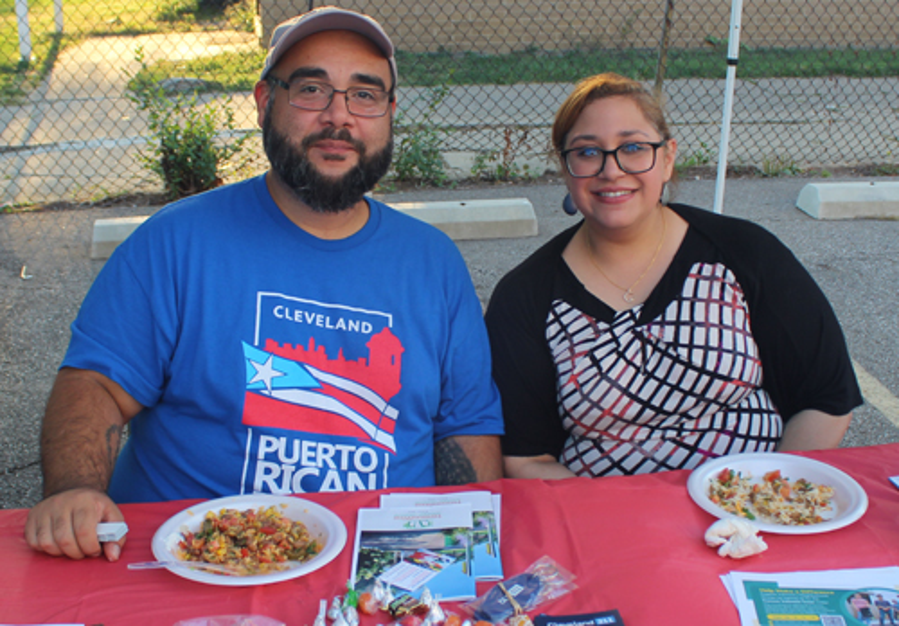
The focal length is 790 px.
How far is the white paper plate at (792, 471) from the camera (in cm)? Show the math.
Opposite edges: (688, 492), (865, 492)
True size: about 36.6 cm
Size in the image = 865 - 688 = 177 px
Distance from the camera = focal length * true size / size in the image = 790 * 36.6 / 177 = 163.4 cm
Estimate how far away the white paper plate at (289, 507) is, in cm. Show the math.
Opposite edges: (151, 540), (346, 540)
True size: about 36.7 cm
Size in the image = 346 - 151 = 195 px
Distance from the camera = focal length * true size / size in the image = 790 * 36.7 / 195 = 148.7 cm
